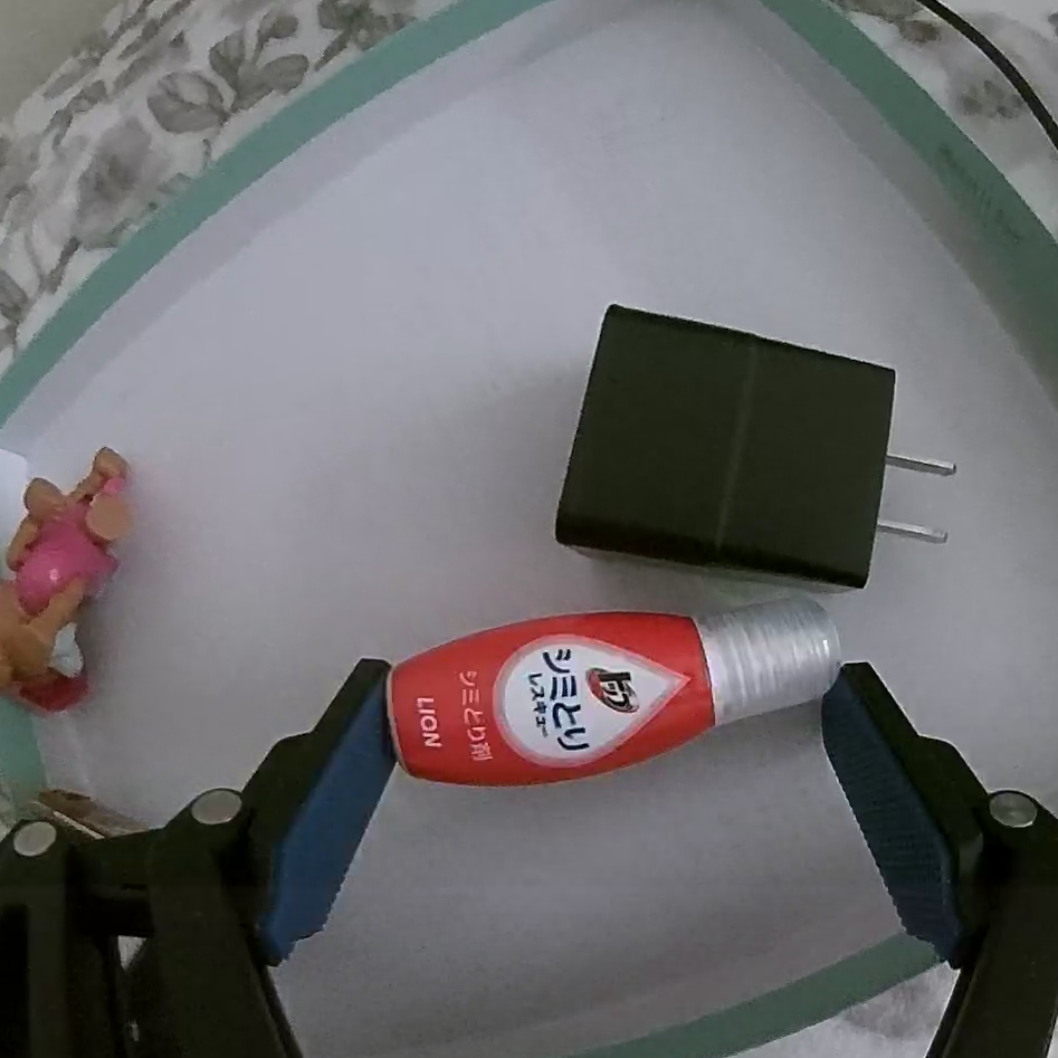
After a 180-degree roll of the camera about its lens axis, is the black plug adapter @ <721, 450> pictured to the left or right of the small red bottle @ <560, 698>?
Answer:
left
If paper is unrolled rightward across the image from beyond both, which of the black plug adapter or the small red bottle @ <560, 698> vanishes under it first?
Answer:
the small red bottle
